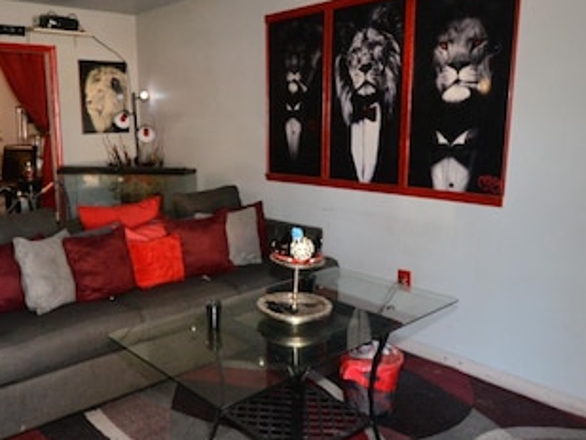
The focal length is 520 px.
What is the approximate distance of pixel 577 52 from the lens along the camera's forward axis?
2.71 metres

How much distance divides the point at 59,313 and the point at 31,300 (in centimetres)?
17

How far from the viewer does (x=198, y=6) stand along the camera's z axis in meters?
4.56

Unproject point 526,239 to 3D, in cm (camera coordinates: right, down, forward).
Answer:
(123, 10, 300)

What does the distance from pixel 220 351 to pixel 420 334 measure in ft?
5.41

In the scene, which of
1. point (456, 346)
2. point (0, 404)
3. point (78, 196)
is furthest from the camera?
point (78, 196)

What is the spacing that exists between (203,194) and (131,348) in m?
1.86

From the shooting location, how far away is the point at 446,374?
3.28m

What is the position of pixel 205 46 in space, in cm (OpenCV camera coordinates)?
(-80, -157, 457)

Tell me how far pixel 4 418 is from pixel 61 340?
42 centimetres

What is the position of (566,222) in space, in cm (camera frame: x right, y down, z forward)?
(137, 1, 285)

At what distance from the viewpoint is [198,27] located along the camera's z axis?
181 inches

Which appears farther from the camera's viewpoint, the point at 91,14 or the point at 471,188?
the point at 91,14

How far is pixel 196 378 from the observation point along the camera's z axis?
210cm

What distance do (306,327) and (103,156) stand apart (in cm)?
377

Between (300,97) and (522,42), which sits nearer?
(522,42)

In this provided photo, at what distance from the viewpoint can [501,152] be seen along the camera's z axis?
2.99 m

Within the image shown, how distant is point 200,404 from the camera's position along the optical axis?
279 cm

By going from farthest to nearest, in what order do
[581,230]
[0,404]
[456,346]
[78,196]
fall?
[78,196]
[456,346]
[581,230]
[0,404]

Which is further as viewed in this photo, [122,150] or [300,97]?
[122,150]

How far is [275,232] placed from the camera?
13.0ft

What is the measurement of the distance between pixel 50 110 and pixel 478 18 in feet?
13.0

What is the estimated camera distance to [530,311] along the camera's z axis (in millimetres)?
3043
